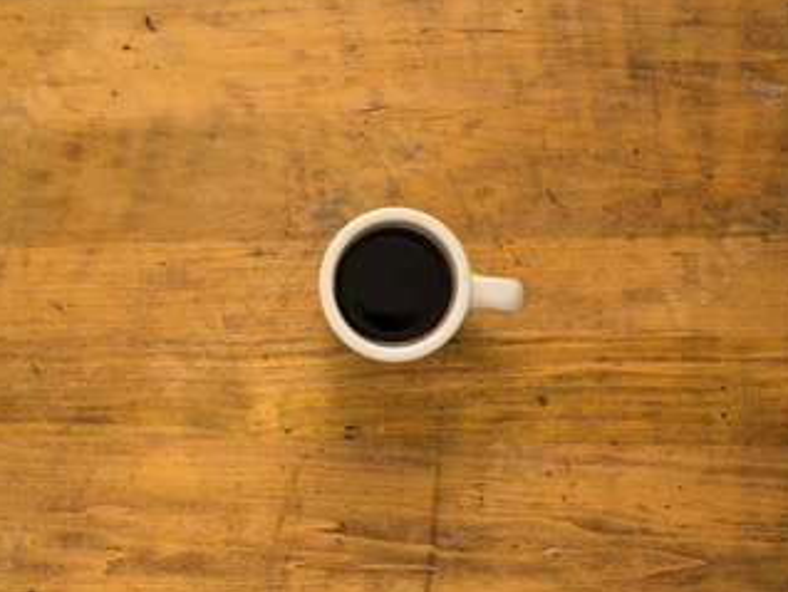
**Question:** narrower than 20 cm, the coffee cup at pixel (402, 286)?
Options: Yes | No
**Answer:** Yes

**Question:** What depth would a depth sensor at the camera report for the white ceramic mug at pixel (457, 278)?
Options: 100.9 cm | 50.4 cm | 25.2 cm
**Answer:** 50.4 cm

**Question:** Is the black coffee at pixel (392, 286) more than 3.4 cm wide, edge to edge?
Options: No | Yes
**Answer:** Yes

